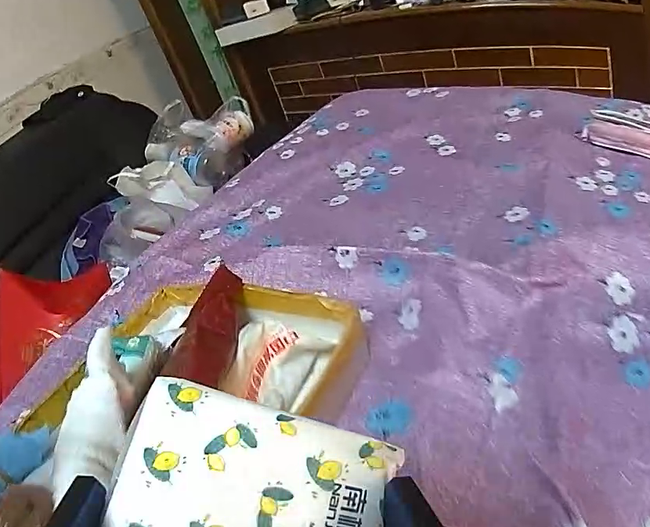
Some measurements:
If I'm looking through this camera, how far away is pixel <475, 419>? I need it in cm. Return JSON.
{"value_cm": 24.4}
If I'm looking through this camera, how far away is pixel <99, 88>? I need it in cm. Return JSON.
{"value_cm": 148.7}
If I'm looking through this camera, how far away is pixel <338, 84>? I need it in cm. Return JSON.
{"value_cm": 129.4}
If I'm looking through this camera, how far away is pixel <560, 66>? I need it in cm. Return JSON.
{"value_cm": 98.5}
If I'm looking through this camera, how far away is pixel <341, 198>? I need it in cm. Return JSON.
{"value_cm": 49.3}
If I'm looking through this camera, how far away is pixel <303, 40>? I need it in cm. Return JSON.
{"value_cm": 126.1}
